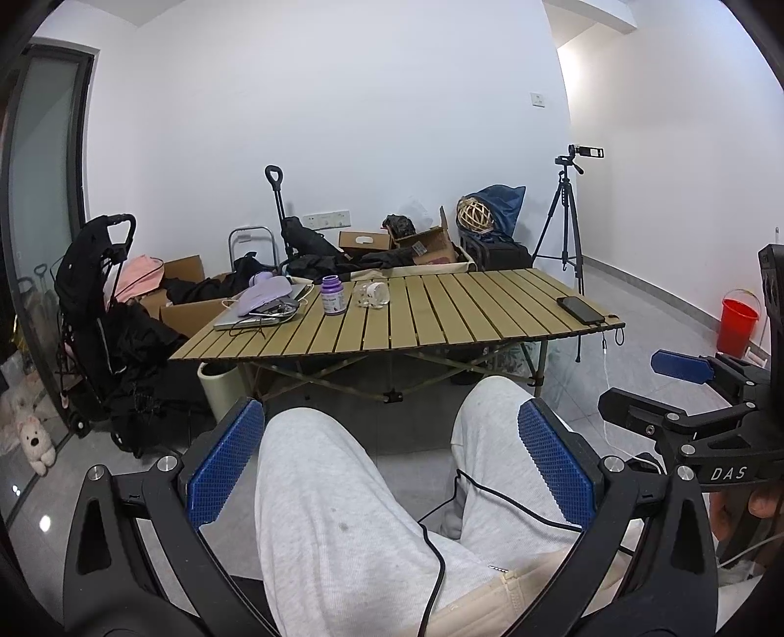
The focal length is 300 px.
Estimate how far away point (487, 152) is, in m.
1.354
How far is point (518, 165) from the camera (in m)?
1.373
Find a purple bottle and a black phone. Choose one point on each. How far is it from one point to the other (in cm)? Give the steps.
Purple bottle: pixel (332, 295), depth: about 76.1 cm
Black phone: pixel (580, 309), depth: about 64.2 cm
Difference across the image: about 61.9 cm
Depth difference = 76.1 - 64.2 = 11.9 cm
Distance = sqrt(difference across the image^2 + depth difference^2) = sqrt(61.9^2 + 11.9^2) = 63.0 cm
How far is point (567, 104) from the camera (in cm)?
123.6
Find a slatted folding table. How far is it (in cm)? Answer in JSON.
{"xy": [466, 313], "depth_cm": 71.6}
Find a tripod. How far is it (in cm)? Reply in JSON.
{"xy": [565, 220], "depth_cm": 127.1}
